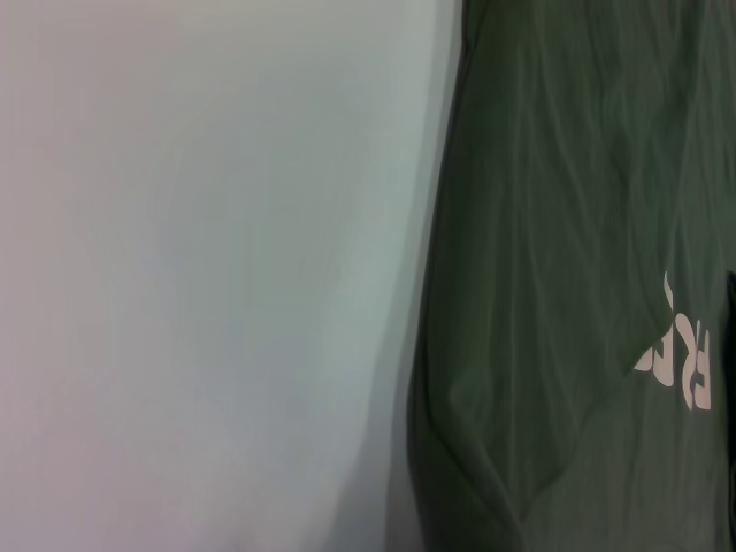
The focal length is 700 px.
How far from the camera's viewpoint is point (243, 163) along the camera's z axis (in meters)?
0.17

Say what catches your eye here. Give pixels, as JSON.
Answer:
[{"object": "shirt", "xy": [575, 288]}]
